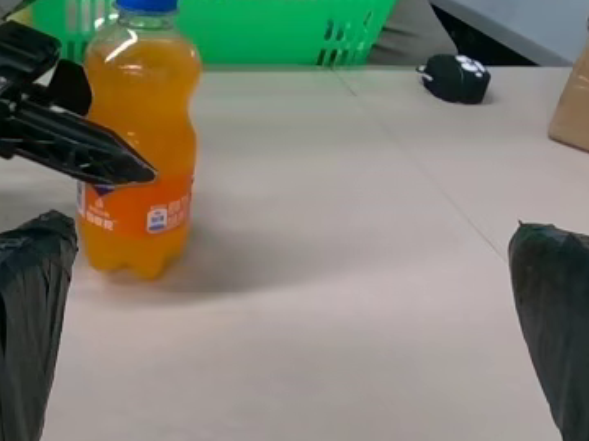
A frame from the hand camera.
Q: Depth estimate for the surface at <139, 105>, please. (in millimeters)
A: Approx. 289 millimeters.
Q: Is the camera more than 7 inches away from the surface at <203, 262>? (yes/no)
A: Yes.
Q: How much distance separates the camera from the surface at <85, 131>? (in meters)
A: Approx. 0.288 meters.
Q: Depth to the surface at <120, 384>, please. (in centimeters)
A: Approx. 28.6 centimeters.
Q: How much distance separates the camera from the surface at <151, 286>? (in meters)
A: Approx. 0.338 meters.
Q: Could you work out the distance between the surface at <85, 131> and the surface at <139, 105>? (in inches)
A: Approx. 1.1 inches.
